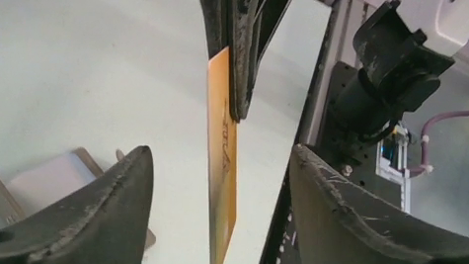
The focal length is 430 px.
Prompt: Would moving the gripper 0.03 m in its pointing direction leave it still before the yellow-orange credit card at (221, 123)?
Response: no

